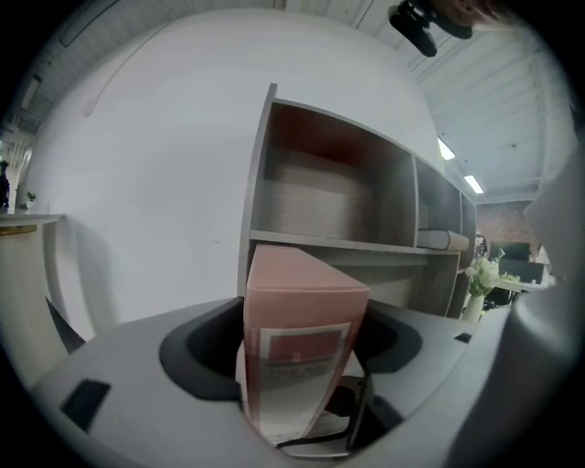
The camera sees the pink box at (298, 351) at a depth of 0.065 metres.
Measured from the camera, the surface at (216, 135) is 0.274 metres away.
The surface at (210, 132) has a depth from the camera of 0.270 metres.
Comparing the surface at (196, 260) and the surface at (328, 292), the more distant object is the surface at (196, 260).
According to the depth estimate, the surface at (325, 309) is 0.066 metres from the camera.
